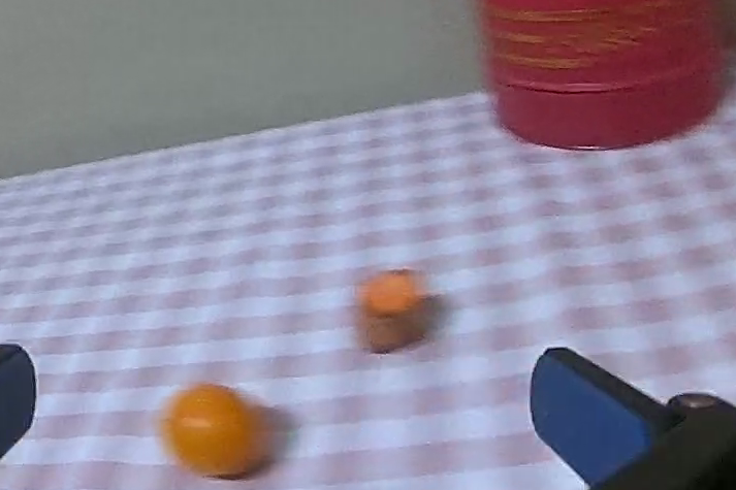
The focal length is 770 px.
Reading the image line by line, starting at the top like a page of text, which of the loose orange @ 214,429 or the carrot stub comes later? the loose orange
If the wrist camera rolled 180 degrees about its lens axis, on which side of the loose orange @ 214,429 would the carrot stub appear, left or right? left
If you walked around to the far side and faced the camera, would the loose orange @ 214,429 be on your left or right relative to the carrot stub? right
